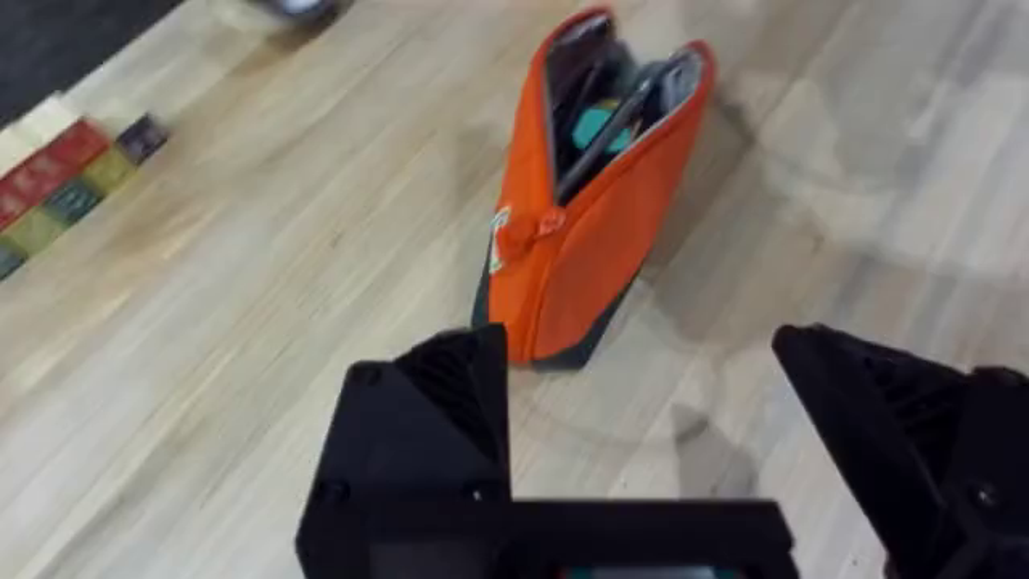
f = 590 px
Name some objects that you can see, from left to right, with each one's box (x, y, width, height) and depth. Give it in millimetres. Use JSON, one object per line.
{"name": "colorful toy block", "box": [3, 207, 65, 49], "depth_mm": 385}
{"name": "teal object", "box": [43, 179, 58, 46], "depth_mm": 394}
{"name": "colorful toy block", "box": [47, 119, 64, 48], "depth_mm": 378}
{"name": "colorful toy block", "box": [82, 146, 53, 50], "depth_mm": 404}
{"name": "colorful toy block", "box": [116, 114, 53, 52], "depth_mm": 415}
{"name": "orange pencil case", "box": [473, 8, 242, 360], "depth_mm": 370}
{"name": "teal object", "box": [572, 108, 60, 46], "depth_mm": 389}

